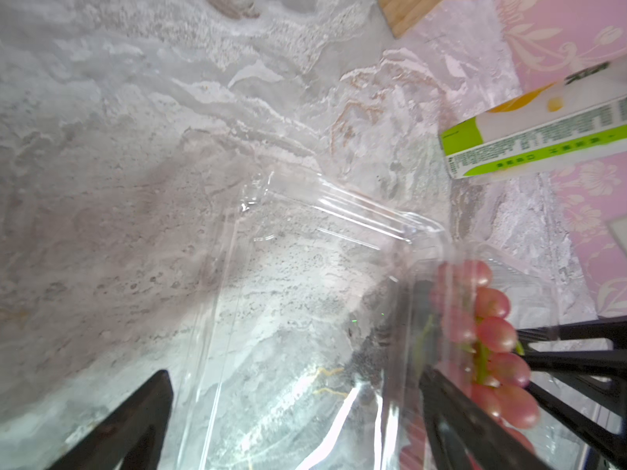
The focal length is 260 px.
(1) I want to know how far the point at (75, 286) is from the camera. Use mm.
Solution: Looks like 105 millimetres.
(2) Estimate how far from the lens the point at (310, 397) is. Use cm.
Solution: The point at (310, 397) sits about 16.1 centimetres away.
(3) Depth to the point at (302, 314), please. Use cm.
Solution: 16.2 centimetres from the camera.
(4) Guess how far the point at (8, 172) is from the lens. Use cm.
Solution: I'd estimate 9.6 centimetres.
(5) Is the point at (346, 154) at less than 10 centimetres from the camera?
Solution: No
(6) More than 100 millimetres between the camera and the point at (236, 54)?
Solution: Yes
